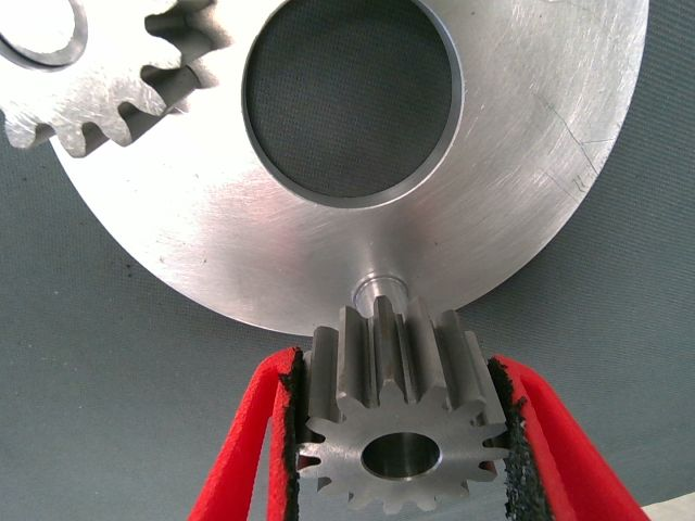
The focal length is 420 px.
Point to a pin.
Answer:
[377,289]

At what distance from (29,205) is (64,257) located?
0.016m

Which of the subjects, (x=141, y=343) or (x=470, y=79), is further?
(x=141, y=343)

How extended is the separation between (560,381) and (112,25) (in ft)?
0.570

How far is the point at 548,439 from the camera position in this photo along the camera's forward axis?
2.85 inches

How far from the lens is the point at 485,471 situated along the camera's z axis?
84mm

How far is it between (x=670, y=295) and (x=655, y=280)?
1.1 cm

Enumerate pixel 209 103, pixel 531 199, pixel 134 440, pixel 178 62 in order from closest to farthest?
1. pixel 178 62
2. pixel 209 103
3. pixel 531 199
4. pixel 134 440

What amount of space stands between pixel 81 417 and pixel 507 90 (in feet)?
0.549

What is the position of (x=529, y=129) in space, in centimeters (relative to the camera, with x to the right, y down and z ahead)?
(4.3, -3.3, 10.2)

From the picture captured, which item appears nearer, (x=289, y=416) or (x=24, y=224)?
(x=289, y=416)

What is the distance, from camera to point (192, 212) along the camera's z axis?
105 millimetres

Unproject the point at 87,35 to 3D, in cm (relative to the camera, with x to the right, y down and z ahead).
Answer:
(-3.9, -3.4, 6.2)

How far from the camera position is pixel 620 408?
177 millimetres

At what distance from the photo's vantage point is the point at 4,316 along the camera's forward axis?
0.398ft

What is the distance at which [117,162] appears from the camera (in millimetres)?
96

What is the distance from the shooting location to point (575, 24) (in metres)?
0.091

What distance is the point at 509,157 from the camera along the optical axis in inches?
4.17
